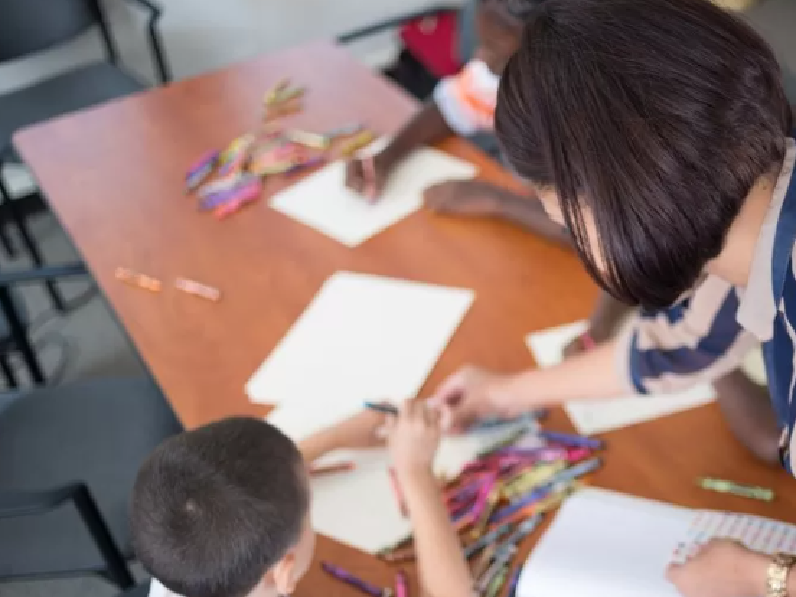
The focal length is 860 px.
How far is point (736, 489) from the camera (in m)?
1.140
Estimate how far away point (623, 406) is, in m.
1.272
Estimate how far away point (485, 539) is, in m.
1.112
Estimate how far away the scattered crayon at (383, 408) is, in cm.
120.3
